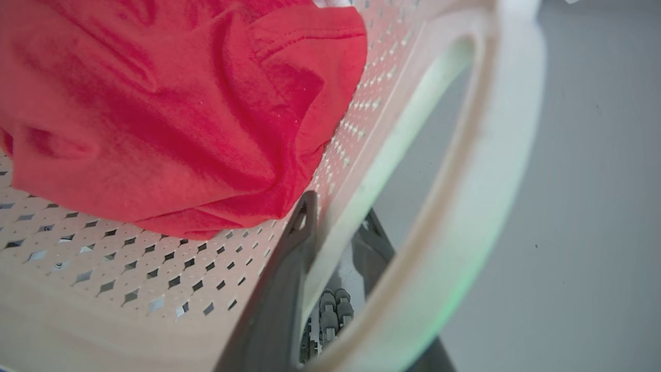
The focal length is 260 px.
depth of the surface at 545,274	0.307 m
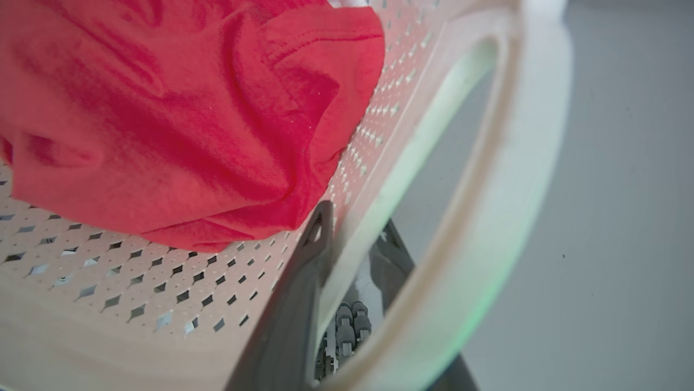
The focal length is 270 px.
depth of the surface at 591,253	0.314 m
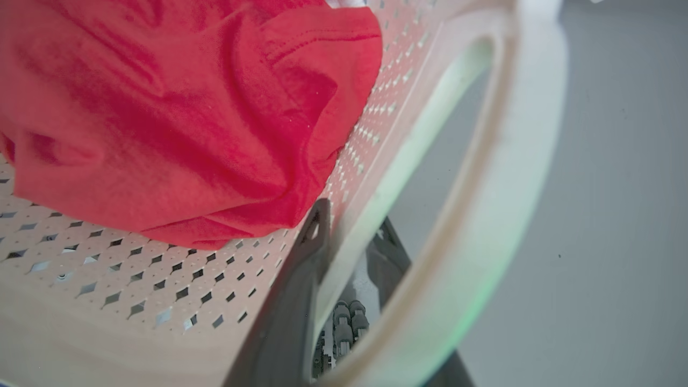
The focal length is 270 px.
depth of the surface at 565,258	0.307 m
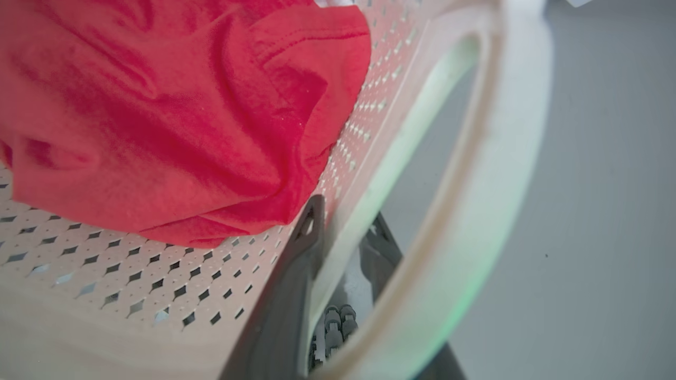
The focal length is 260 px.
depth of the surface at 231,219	0.168 m
